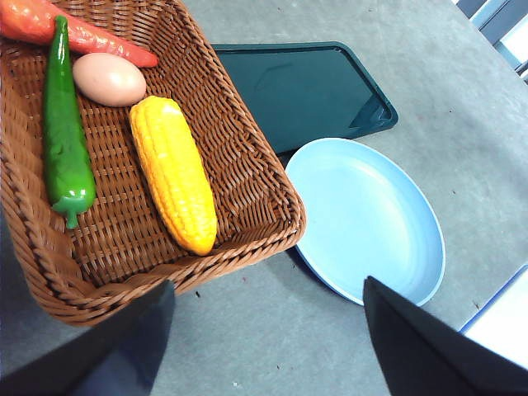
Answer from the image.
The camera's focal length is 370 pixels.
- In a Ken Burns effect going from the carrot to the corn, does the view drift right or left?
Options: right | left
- right
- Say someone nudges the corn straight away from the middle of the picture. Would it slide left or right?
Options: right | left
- left
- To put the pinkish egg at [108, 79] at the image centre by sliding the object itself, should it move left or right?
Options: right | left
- right
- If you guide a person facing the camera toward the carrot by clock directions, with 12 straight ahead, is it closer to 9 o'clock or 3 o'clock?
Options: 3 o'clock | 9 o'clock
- 3 o'clock
